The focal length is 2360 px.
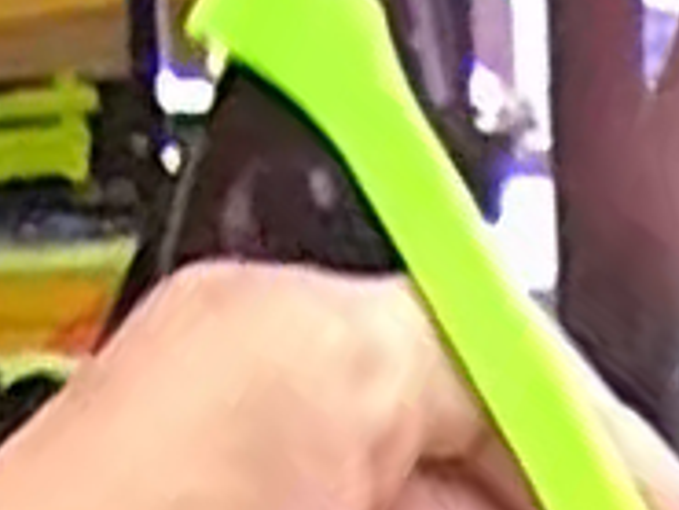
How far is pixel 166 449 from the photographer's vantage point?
23.5cm

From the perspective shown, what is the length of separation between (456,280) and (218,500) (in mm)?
47

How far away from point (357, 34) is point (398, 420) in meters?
0.05

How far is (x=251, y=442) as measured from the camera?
0.24 metres

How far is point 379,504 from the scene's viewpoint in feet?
0.86

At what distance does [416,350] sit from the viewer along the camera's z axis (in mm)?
264

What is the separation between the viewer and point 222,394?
9.47 inches

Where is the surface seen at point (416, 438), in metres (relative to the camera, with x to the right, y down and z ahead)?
(0.009, 0.021, 0.264)

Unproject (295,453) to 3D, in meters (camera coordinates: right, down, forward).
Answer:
(-0.005, 0.021, 0.246)

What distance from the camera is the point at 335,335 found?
256 millimetres

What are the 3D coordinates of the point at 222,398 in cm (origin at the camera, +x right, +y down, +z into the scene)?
(-1.2, 1.5, 24.0)

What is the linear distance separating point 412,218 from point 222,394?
0.04 meters

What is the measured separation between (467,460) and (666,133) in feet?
2.99

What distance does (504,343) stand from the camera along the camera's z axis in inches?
10.68

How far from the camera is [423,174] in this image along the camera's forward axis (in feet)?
0.89

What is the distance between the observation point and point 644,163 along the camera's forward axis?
1.16 m
